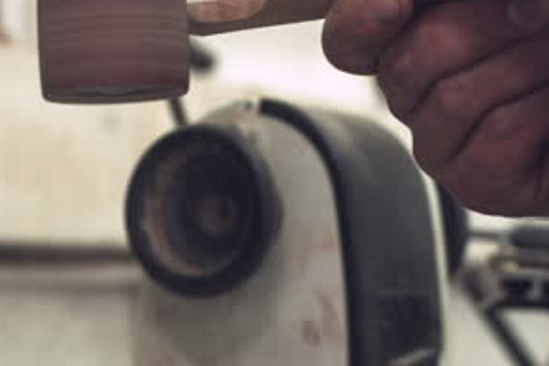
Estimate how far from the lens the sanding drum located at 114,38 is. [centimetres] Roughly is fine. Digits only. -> 77
